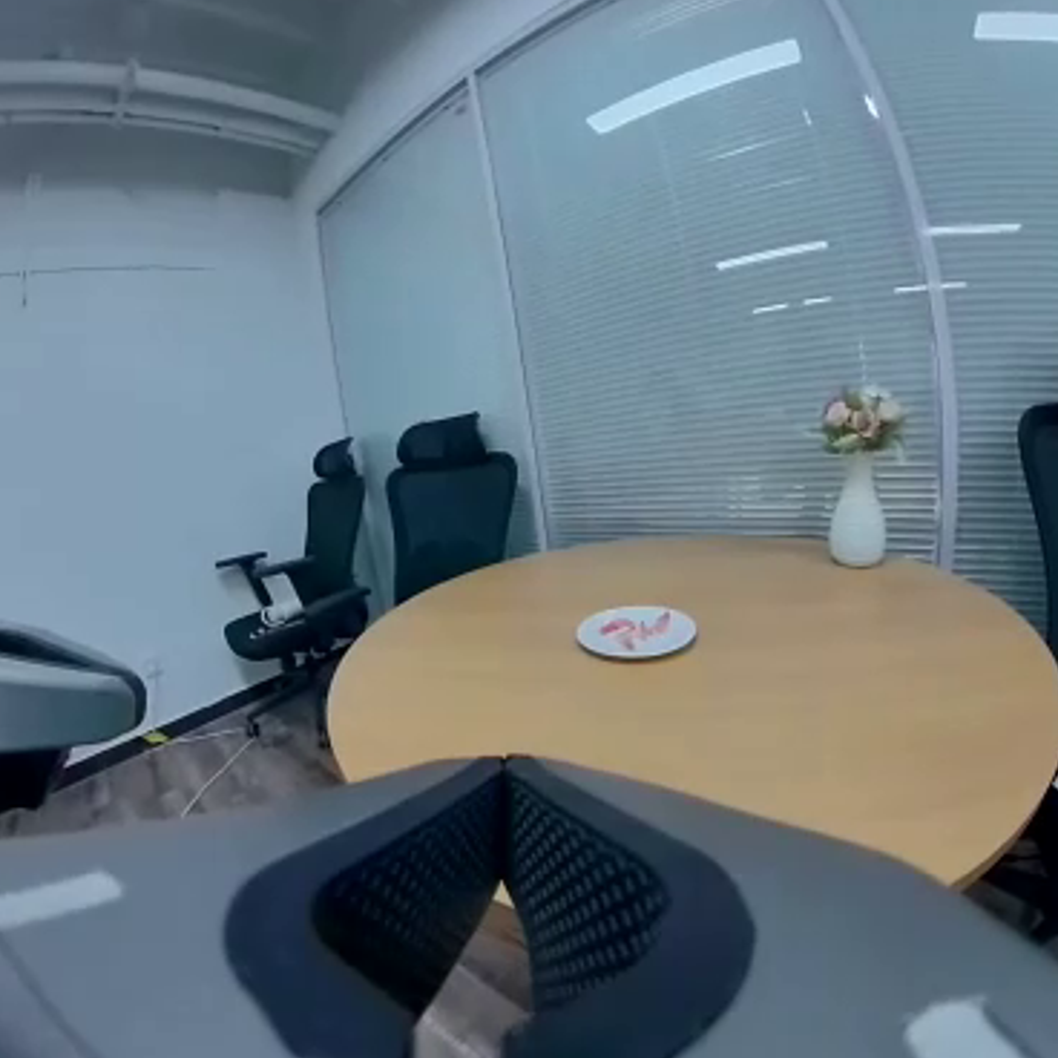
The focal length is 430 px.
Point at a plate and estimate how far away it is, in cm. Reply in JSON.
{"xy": [636, 633], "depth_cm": 54.4}
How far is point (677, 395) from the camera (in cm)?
102.6
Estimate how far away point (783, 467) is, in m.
0.900
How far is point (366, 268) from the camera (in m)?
1.651
